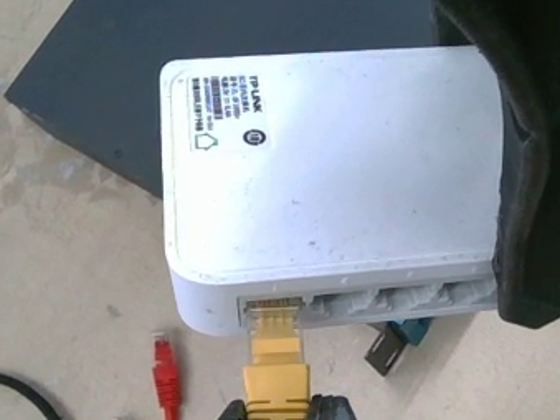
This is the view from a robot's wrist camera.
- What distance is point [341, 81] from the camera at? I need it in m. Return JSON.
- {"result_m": 0.179}
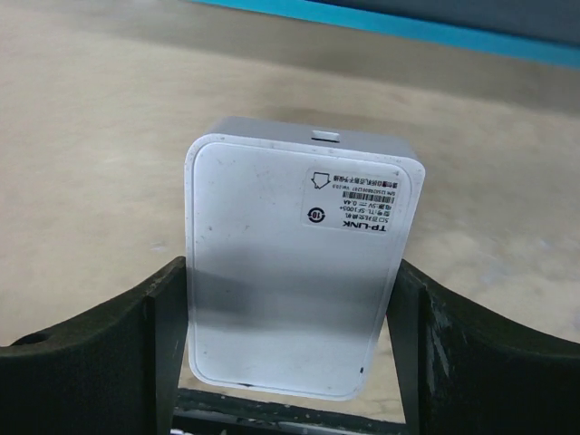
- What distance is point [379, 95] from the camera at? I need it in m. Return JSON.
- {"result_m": 0.154}
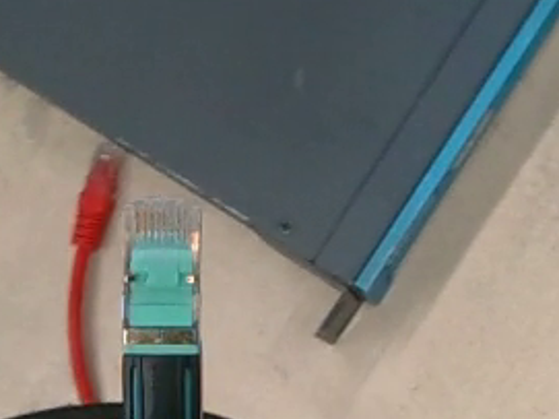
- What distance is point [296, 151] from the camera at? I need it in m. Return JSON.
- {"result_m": 0.308}
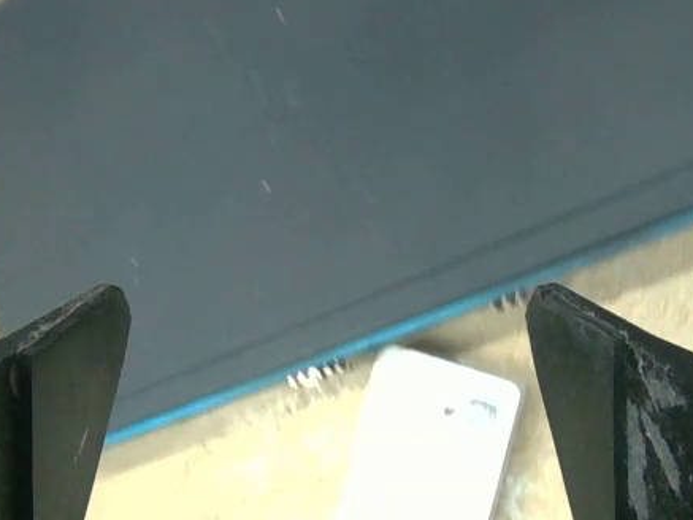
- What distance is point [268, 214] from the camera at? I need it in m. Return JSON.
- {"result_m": 0.340}
